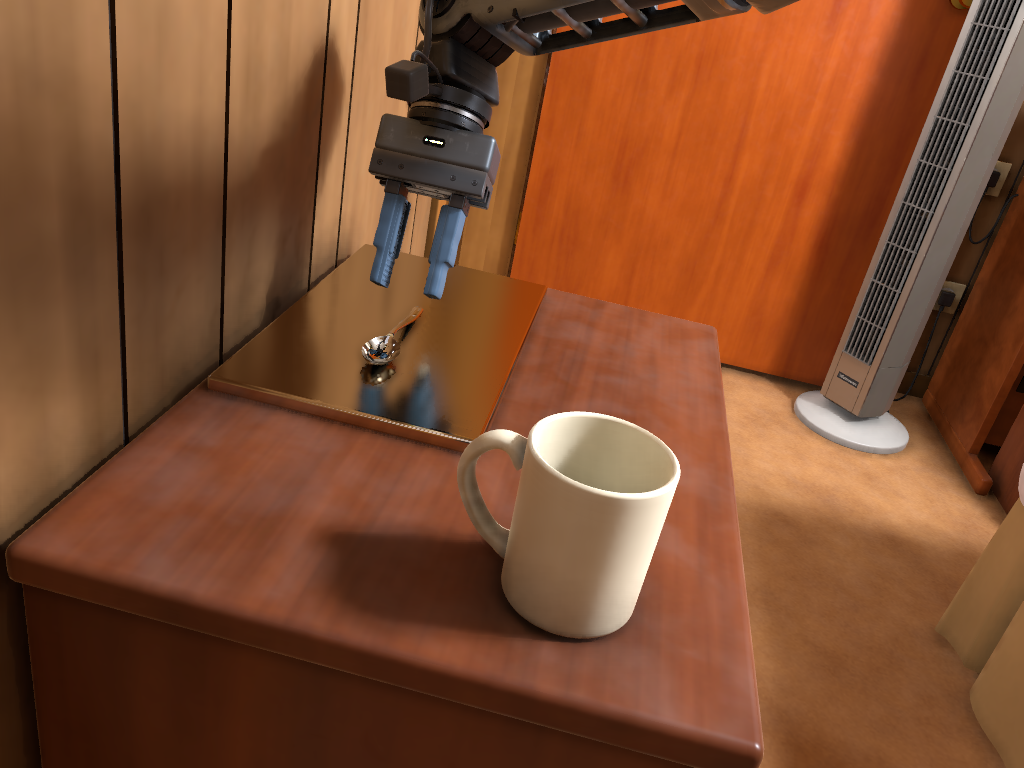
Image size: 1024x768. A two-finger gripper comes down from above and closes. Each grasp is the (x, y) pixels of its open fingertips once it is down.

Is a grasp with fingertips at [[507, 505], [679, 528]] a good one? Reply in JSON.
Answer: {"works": true}

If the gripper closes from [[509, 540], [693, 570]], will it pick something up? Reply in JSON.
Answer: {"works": false, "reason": "slips"}

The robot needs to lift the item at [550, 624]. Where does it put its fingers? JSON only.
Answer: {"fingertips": [[509, 476], [675, 523]]}

